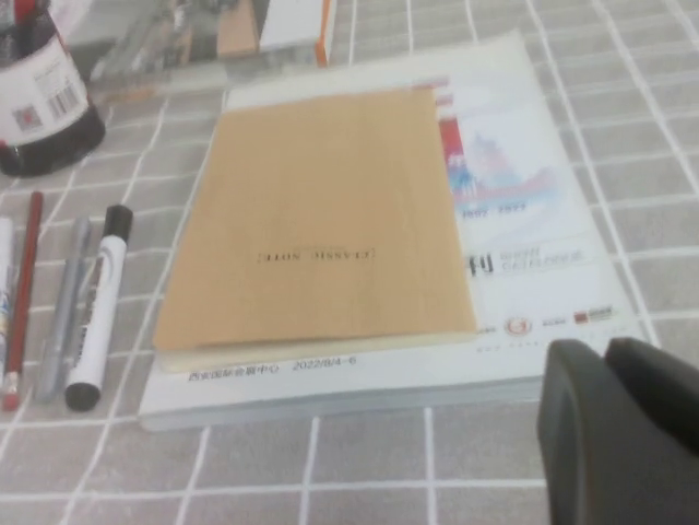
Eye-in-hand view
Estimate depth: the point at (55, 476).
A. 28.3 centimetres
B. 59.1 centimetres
A

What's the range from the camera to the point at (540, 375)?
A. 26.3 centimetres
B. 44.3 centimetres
A

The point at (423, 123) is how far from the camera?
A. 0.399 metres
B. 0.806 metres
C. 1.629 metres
A

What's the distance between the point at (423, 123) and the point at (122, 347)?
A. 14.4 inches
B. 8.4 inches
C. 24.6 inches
B

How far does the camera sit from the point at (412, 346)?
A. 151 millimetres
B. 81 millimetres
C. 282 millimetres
C

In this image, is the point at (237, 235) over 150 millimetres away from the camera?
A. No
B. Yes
B

